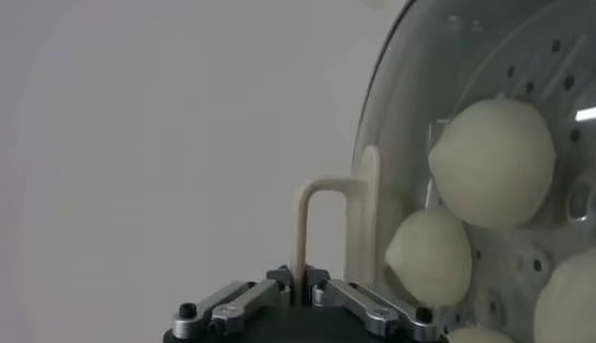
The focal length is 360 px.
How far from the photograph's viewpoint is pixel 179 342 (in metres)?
0.14

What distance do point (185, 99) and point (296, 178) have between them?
19.6cm

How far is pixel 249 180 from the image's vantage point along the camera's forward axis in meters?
0.52

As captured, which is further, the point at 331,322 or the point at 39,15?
the point at 39,15

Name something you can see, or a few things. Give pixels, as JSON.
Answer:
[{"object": "glass lid", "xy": [498, 145]}]

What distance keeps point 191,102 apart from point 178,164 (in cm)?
9.1

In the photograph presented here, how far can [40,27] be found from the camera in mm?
493

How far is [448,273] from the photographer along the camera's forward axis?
0.26 m

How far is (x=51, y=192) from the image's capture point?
0.49 m

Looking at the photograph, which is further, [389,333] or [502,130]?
[502,130]

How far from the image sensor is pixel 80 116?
497mm

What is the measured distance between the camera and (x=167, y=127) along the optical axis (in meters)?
0.51

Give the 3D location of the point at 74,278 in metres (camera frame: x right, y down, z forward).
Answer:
(-0.325, 0.155, 0.499)

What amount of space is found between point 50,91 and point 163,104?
6.28 inches

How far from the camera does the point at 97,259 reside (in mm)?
501

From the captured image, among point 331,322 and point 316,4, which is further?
point 316,4

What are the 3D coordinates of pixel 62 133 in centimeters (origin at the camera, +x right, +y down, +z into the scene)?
(-33.5, -5.4, 49.5)

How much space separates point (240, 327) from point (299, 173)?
386mm
